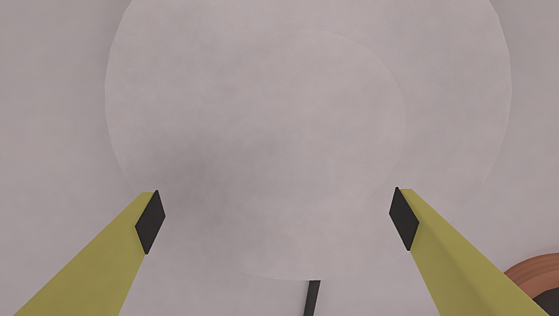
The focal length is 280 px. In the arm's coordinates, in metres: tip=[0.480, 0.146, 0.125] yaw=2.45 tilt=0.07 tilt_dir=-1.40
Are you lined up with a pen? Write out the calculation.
Pen: at (311, 297)
Spot straight below the gripper: (285, 105)
Offset right in the image ≈ 0.027 m
Offset up in the image ≈ -0.201 m
Image right, in the arm's axes = (cos(yaw), sin(yaw)) = (cos(2.45), sin(2.45)) = (-0.770, 0.638)
Image up, in the arm's axes = (-sin(yaw), cos(yaw)) = (-0.638, -0.770)
Move = offset right × image right + offset up × image up = 0.027 × (-0.770, 0.638) + (-0.201) × (-0.638, -0.770) = (0.107, 0.172) m
New position = tip + move = (0.480, 0.146) + (0.107, 0.172) = (0.587, 0.318) m
Length of the move = √(0.107² + 0.172²) = 0.203 m
Lined up (within 0.02 m)? 0.203 ≥ 0.02, so no
